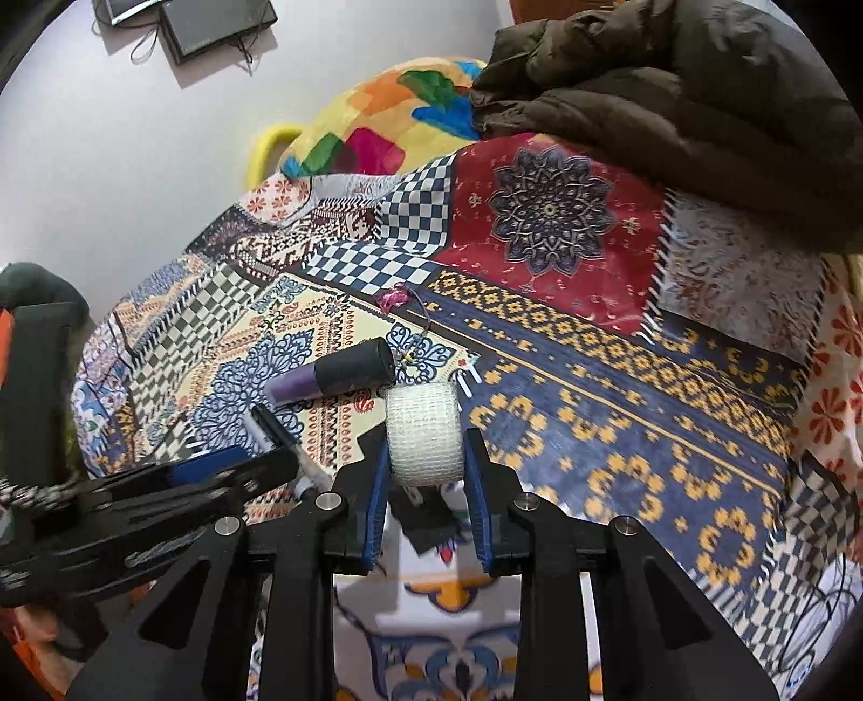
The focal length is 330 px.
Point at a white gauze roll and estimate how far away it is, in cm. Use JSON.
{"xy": [424, 429], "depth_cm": 10.6}
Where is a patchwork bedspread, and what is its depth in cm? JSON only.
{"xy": [634, 346], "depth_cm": 17.5}
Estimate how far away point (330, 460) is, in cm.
18.2
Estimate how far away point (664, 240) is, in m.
0.193
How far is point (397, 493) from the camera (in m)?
0.160
